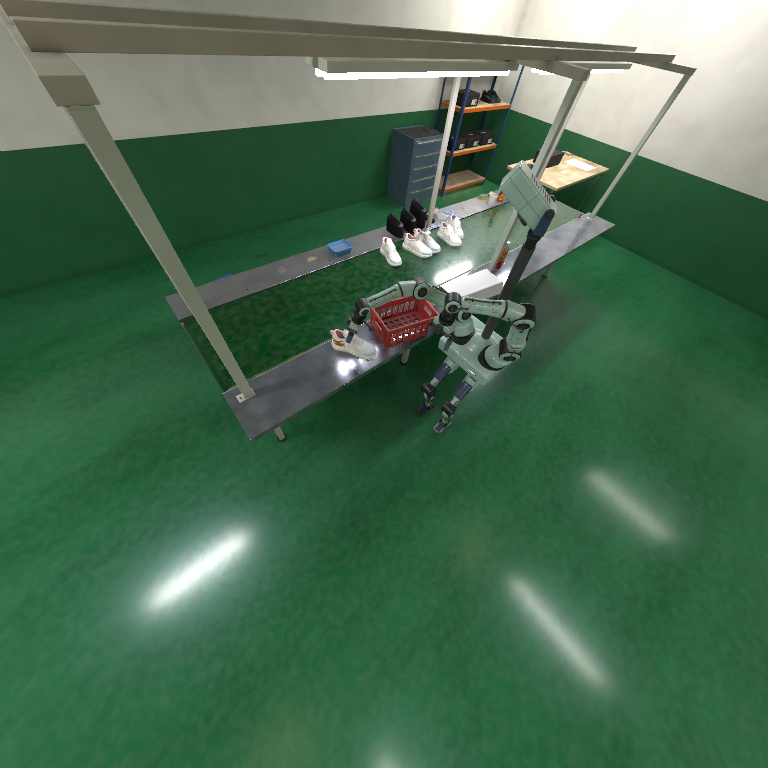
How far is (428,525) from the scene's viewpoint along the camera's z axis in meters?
1.833

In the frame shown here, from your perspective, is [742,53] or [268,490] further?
[742,53]

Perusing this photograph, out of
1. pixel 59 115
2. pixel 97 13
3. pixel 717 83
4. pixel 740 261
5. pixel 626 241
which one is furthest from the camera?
pixel 626 241

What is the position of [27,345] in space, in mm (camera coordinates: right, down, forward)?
(-2997, -324, 2307)

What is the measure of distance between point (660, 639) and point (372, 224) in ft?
15.906

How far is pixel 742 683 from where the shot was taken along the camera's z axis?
1537 millimetres

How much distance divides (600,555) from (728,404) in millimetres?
2330

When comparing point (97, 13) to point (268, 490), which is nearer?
point (97, 13)

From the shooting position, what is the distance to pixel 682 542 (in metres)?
1.930

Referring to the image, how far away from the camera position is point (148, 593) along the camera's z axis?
59.34 inches

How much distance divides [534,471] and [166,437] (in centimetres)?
275.8

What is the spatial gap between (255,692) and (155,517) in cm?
110.7

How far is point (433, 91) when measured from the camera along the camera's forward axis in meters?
3.889

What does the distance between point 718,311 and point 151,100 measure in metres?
6.684

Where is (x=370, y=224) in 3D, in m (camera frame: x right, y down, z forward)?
(-0.196, -2.319, 3.989)

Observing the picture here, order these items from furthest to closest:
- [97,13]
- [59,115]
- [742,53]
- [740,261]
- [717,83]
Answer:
1. [740,261]
2. [717,83]
3. [742,53]
4. [59,115]
5. [97,13]

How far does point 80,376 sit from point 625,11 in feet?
22.989

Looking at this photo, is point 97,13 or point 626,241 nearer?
point 97,13

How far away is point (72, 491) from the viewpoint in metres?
1.744

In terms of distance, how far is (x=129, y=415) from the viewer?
2056mm

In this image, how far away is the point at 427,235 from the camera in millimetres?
2250

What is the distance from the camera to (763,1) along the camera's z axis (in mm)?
2680

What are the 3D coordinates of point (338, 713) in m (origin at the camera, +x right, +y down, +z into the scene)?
(-0.221, 1.598, 1.330)
